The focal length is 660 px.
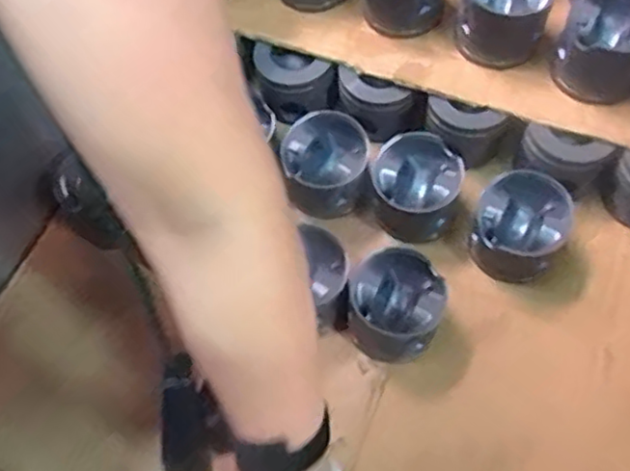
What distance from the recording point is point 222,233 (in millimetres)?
269

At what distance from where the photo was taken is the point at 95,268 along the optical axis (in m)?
0.688

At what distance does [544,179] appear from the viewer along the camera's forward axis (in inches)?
25.07

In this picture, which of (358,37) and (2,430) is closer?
(2,430)

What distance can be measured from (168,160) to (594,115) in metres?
0.529

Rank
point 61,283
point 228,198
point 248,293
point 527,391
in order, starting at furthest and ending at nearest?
point 61,283
point 527,391
point 248,293
point 228,198

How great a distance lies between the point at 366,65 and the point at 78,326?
399 millimetres

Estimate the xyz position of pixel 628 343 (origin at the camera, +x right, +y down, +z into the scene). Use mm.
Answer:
(288, 99, 609)

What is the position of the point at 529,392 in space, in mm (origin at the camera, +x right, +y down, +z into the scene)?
(198, 146, 612)

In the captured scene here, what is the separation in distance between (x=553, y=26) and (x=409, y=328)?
376 millimetres

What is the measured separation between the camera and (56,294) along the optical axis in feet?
2.225

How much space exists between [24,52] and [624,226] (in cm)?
61.7

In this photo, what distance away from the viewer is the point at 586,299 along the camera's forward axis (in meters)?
0.641

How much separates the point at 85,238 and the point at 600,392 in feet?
1.731

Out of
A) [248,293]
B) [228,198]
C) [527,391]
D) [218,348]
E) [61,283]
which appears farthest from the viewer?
[61,283]

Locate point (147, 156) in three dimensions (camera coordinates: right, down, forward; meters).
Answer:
(-0.063, -0.030, 0.251)

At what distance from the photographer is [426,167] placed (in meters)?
0.681

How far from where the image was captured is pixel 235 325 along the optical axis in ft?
0.973

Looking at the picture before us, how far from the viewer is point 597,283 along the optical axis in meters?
0.646

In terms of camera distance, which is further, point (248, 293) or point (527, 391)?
point (527, 391)

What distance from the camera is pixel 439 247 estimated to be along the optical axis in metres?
0.688

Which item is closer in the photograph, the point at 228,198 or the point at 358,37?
the point at 228,198

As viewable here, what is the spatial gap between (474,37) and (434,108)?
0.084 m
